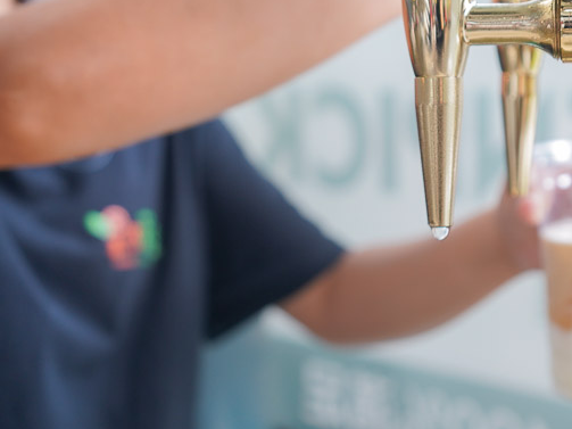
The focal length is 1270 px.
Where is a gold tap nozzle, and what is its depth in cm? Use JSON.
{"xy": [439, 143], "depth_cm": 47.3}
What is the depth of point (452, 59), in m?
0.48
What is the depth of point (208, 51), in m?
0.59
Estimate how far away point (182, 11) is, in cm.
58.8
